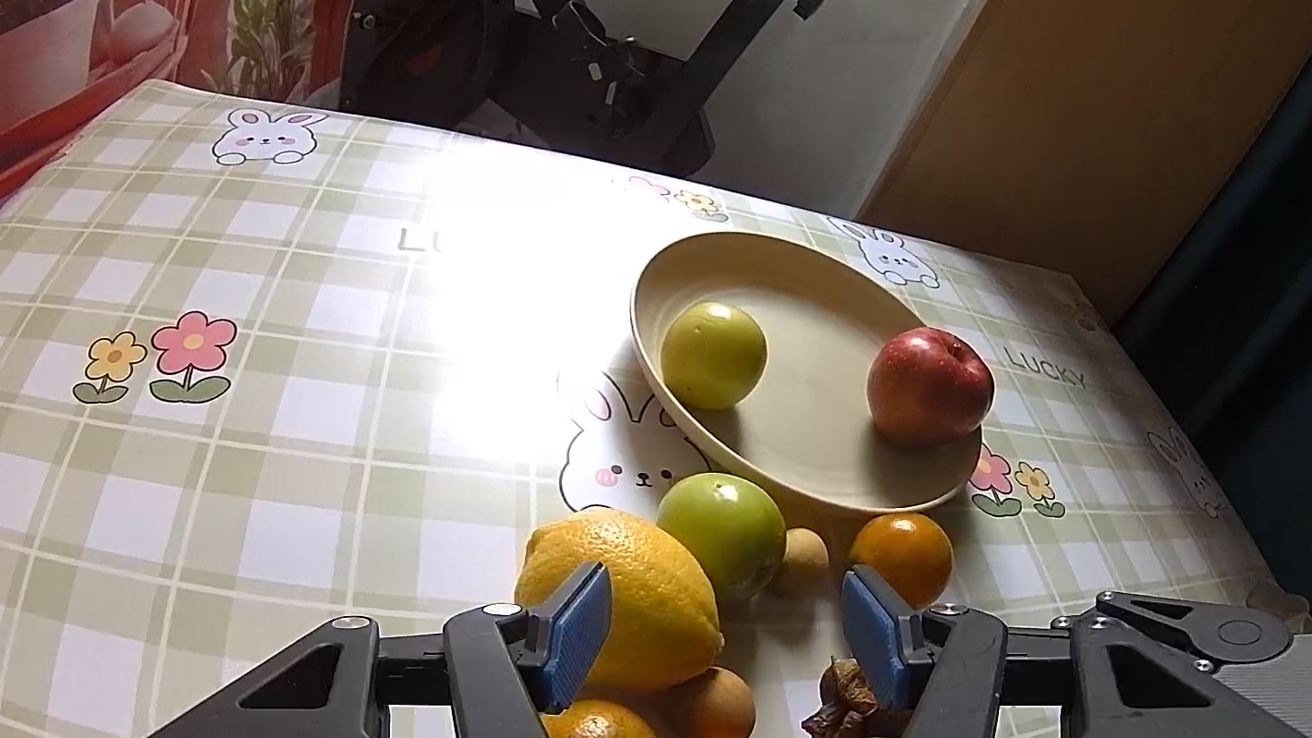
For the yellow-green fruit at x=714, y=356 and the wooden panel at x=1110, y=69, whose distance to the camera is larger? wooden panel
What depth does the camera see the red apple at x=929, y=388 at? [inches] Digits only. 12.4
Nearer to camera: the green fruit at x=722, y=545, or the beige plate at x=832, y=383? green fruit
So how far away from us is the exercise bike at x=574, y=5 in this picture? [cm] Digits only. 76.1
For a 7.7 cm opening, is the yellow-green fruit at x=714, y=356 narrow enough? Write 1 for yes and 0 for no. 1
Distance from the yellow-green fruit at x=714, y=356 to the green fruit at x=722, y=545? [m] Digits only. 0.093
